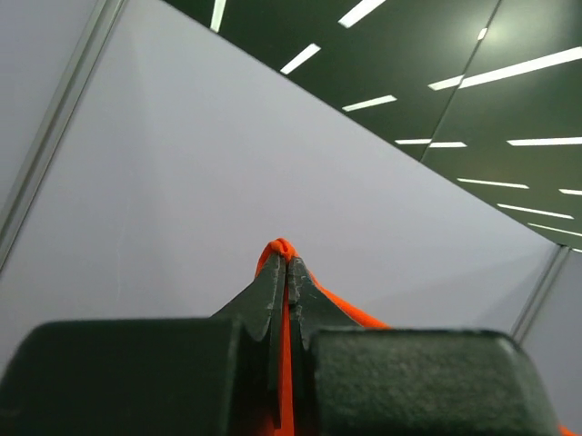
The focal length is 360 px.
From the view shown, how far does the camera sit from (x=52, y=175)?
24.72 inches

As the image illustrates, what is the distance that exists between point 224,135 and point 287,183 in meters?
0.16

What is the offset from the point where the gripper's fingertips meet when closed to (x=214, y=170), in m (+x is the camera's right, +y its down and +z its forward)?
(-0.153, -0.121, 0.556)

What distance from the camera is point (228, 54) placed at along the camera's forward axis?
0.68m

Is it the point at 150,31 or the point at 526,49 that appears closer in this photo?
the point at 150,31

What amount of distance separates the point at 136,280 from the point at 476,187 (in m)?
1.13

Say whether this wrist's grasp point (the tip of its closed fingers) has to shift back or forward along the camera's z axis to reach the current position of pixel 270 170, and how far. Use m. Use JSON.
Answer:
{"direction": "forward", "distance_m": 0.588}

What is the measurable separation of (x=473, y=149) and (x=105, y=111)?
1131mm

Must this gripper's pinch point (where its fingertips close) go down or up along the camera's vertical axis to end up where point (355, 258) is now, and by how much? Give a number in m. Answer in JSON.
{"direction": "down", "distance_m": 0.067}

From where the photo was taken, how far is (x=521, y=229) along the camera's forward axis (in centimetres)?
95.7

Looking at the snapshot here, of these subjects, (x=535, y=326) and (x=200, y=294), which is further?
(x=535, y=326)

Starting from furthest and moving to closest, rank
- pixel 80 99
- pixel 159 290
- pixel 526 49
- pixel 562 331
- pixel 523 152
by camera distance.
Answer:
pixel 523 152, pixel 562 331, pixel 526 49, pixel 159 290, pixel 80 99

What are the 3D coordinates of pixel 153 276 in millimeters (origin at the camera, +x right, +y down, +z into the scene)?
(-277, 110, 704)

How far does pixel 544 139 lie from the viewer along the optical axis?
1059 mm

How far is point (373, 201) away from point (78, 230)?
60.9 centimetres

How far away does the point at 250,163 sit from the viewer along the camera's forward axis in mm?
724

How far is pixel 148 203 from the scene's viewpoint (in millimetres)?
680

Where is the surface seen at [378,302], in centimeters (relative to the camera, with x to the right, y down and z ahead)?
(21.0, 19.6, 86.1)

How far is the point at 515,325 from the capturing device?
1.00m

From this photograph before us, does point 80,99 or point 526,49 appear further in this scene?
point 526,49

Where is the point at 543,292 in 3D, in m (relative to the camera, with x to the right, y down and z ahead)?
(0.710, 0.200, 0.991)

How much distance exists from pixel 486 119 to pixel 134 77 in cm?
99.5

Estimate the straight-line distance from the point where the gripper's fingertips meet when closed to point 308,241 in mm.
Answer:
637

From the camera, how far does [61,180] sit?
633 mm

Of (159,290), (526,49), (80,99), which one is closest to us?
(80,99)

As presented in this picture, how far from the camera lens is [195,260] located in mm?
723

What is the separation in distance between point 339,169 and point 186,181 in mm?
324
